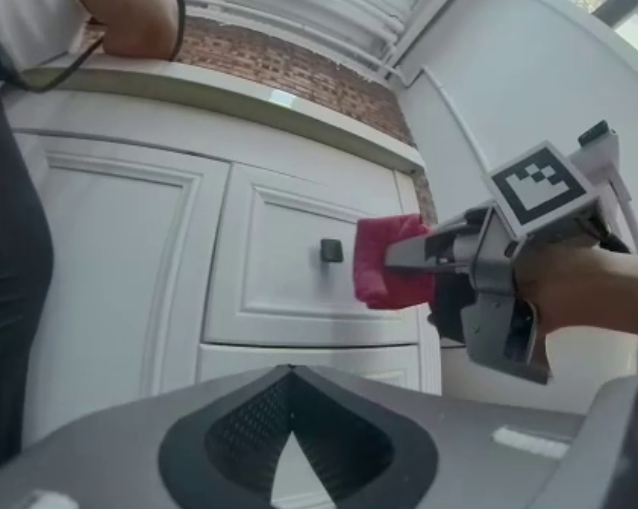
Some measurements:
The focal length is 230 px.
(1) From the camera's point of view, is pixel (255, 223) or pixel (362, 155) farther away?
Solution: When pixel (362, 155) and pixel (255, 223) are compared by camera distance, the farther is pixel (362, 155).
(2) Pixel (137, 249) vs pixel (172, 168), which is nearer the lens?
Solution: Of pixel (137, 249) and pixel (172, 168), the lower depth value goes to pixel (137, 249).
(3) Judging from the image, how far is pixel (358, 240) from pixel (255, 223)? Answer in m.
Solution: The actual distance between pixel (358, 240) and pixel (255, 223) is close to 0.121 meters.
(4) What depth does the camera see the cloth at (370, 243) at? Answer in m.
Solution: The depth of the cloth at (370, 243) is 0.255 meters.
